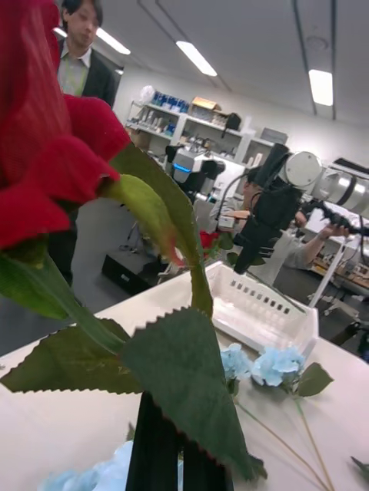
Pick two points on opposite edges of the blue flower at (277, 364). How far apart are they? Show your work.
Real span ≈ 7.8 cm
Endpoints: (277, 349), (278, 385)
Span in the image = √((278 − 277)² + (385 − 349)²) = 36 px
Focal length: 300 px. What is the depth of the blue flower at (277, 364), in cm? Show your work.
Depth = focal length × real span / span in the image = 300 × 7.8 / 36 = 65.0 cm
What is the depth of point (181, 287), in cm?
104.9
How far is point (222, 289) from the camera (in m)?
1.08
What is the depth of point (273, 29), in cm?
338.4
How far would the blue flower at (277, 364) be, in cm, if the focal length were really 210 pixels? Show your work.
Depth = focal length × real span / span in the image = 210 × 7.8 / 36 = 45.5 cm
